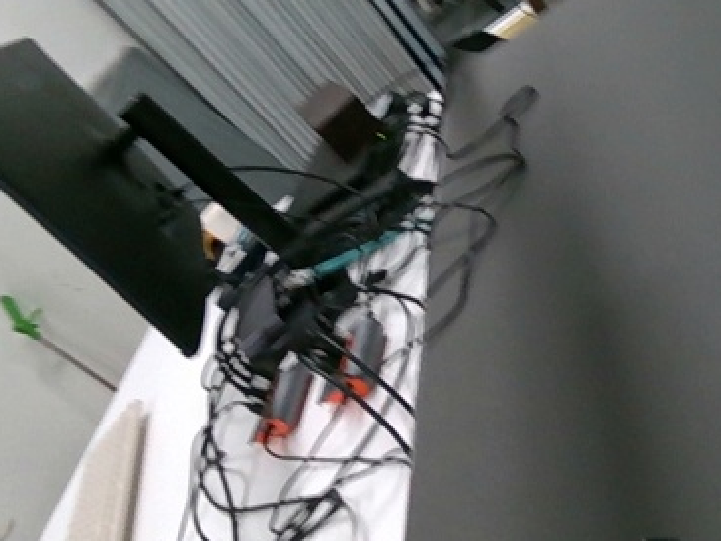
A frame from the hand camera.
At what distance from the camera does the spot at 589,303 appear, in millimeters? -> I'd estimate 622 mm.
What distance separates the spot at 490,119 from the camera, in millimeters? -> The depth is 1049 mm.
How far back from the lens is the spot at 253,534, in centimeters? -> Close to 74.6 cm.
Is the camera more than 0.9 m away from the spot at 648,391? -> No.
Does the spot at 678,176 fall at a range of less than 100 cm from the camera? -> Yes.
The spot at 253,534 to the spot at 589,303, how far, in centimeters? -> It comes to 39.1 cm.
